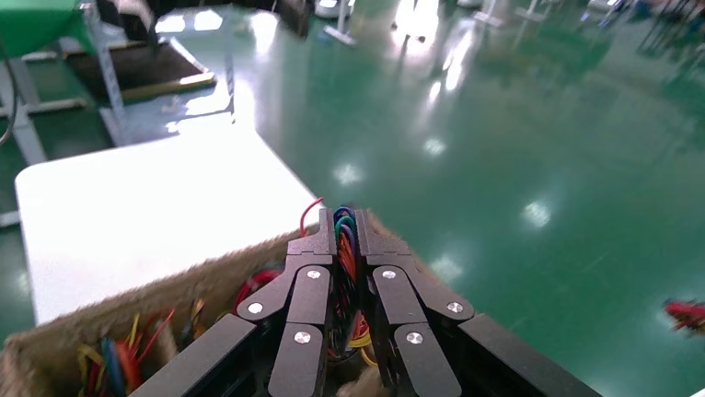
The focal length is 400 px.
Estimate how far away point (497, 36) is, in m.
3.883
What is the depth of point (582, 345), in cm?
146.6
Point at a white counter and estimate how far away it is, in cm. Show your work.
Pixel: (156, 213)
Endpoints: (25, 249), (277, 156)
Apparent size = sqrt((277 - 25)**2 + (249 - 156)**2) = 269 px
Physical size ~ 57.3 cm
Distance from the camera = focal length * physical size / apparent size = 400 * 57.3 / 269 = 85.2 cm
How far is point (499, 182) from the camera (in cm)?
217.1
